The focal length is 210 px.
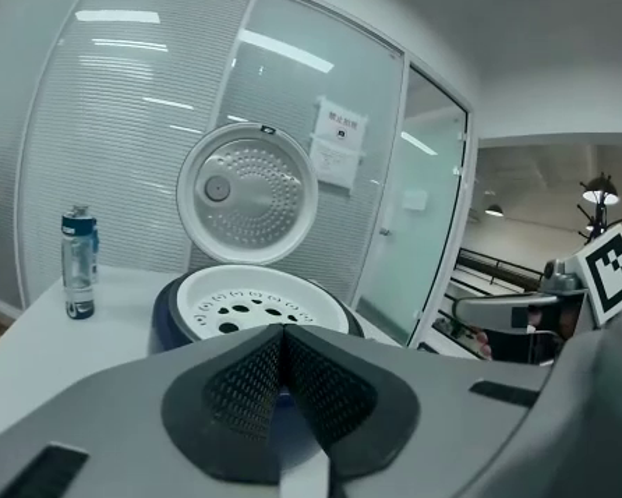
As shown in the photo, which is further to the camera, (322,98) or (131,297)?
(322,98)

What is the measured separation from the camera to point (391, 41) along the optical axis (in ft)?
3.49

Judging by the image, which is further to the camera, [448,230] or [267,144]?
[448,230]

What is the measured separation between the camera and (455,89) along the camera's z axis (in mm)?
1402

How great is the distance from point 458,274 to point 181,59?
2.84 meters

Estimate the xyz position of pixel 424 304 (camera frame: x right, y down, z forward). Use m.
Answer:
(1.092, 0.550, 1.942)

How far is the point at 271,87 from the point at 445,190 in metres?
1.72

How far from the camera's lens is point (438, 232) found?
1880 mm

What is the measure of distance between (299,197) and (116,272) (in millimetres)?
671

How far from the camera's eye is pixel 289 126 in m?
1.04

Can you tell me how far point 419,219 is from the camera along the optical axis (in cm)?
175.7

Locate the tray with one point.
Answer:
[254,293]

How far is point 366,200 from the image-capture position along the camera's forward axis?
4.510 feet

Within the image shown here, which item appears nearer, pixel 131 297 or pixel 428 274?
pixel 131 297

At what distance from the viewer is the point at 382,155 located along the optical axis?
1.32 m

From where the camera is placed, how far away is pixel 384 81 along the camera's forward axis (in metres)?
1.17

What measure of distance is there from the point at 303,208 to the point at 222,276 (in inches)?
9.80

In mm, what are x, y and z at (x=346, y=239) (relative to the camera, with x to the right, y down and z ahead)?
(238, -63, 1408)
